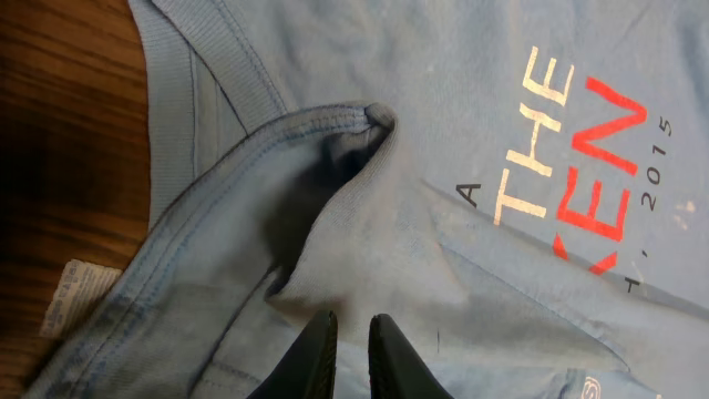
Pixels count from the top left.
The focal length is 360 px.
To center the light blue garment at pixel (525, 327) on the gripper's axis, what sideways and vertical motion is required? 9.1 cm to the right, 7.3 cm down
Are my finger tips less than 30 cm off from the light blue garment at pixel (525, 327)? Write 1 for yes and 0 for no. 1
